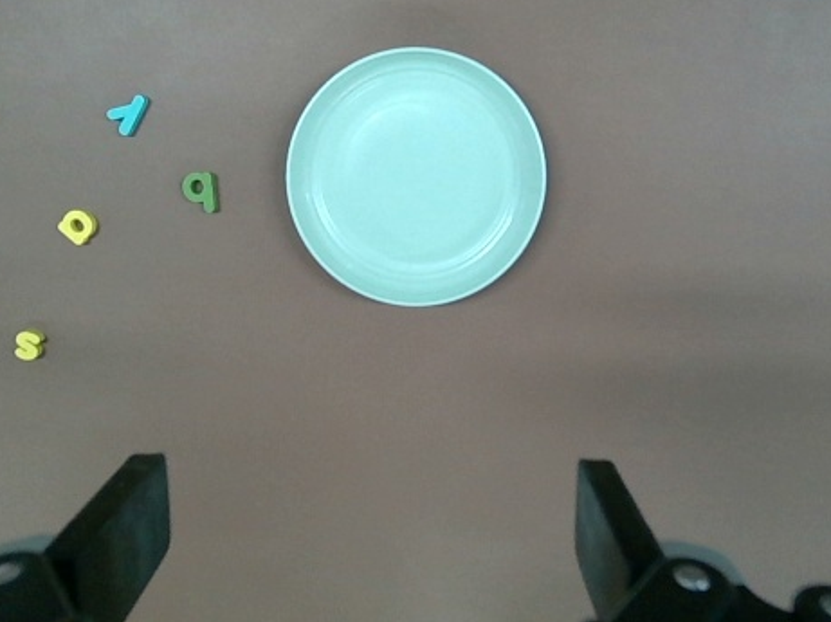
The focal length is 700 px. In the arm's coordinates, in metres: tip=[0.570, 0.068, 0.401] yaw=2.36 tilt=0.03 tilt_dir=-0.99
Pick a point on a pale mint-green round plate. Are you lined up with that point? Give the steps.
Pale mint-green round plate: at (417, 173)
Where the gripper would land: (421, 240)
Gap right in the picture ≈ -0.003 m
Gap up in the picture ≈ 0.054 m
Picture right, in the arm's axes = (cos(yaw), sin(yaw)) = (cos(2.36), sin(2.36)) = (-0.710, 0.704)
Picture up, in the arm's axes = (-sin(yaw), cos(yaw)) = (-0.704, -0.710)
Move = gap right × picture right + gap up × picture up = -0.003 × (-0.710, 0.704) + 0.054 × (-0.704, -0.710) = (-0.036, -0.040) m
New position = tip + move = (0.570, 0.068) + (-0.036, -0.040) = (0.534, 0.028) m
Distance to move = √((-0.036)² + (-0.040)²) = 0.054 m
Lined up (within 0.02 m)? 0.054 ≥ 0.02, so no
